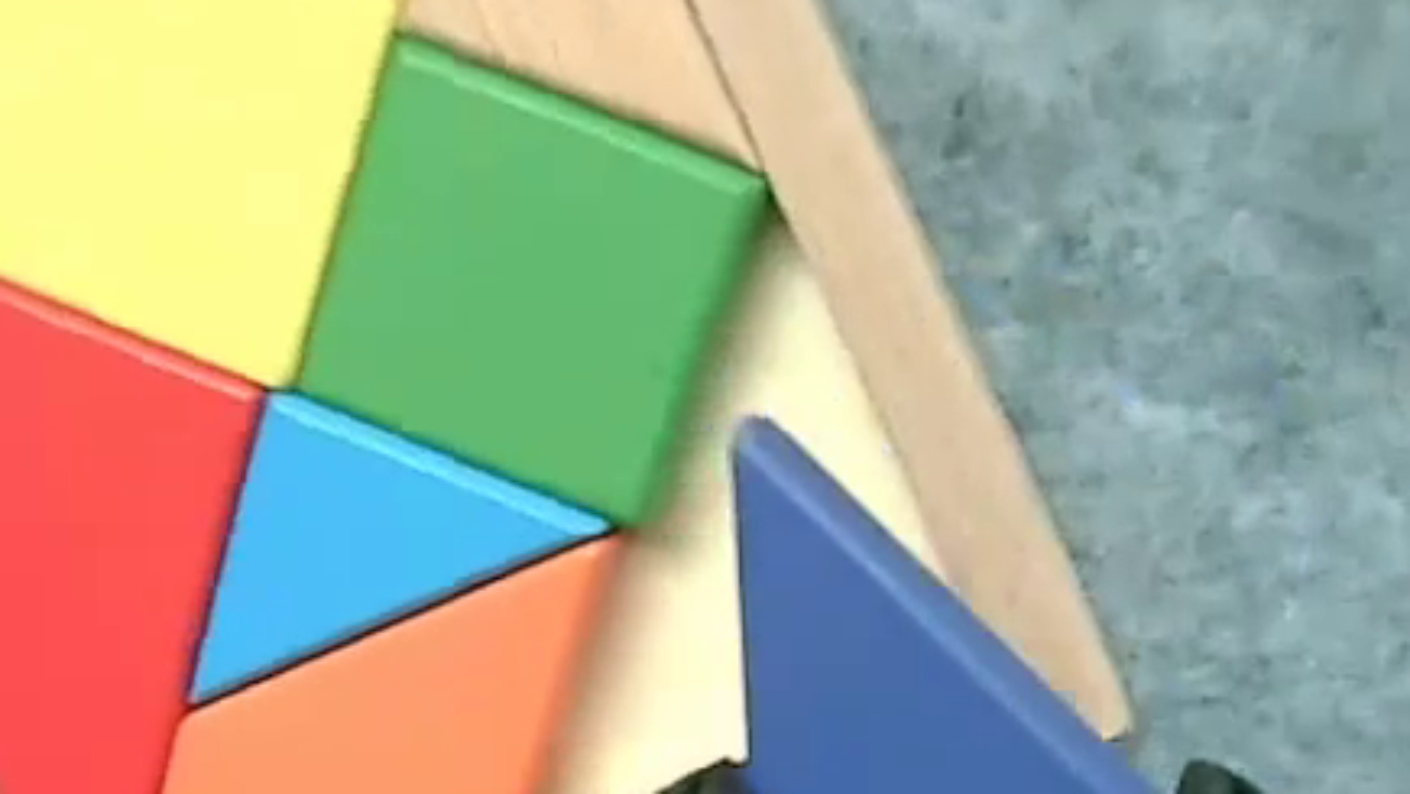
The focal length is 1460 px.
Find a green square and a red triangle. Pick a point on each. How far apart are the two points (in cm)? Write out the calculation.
Green square: pixel (529, 280), depth ≈ 14.0 cm
Red triangle: pixel (11, 539), depth ≈ 15.2 cm
Gap in the image plane ≈ 6.2 cm
Depth gap = 15.2 − 14.0 = 1.2 cm
Distance = √(gap in the image plane² + depth gap²) = √(6.2² + 1.2²) = 6.3 cm
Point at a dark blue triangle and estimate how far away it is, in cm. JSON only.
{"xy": [918, 779], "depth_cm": 11.8}
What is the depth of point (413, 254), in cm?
14.1
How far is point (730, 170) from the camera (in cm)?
13.6
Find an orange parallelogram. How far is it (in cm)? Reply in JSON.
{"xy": [354, 766], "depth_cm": 15.5}
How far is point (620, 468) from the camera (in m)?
0.143
